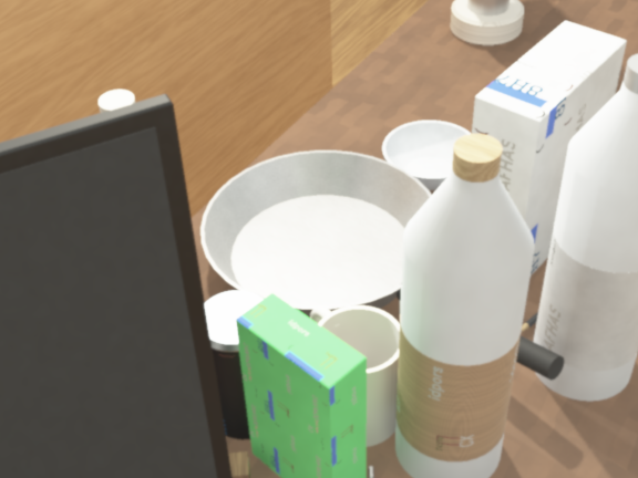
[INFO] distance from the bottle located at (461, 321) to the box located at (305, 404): 5.1 in
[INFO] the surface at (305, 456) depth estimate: 29.0 in
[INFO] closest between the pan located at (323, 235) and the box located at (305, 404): the box
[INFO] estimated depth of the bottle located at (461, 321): 25.5 in
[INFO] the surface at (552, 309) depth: 31.7 in
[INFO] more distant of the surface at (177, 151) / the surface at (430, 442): the surface at (430, 442)
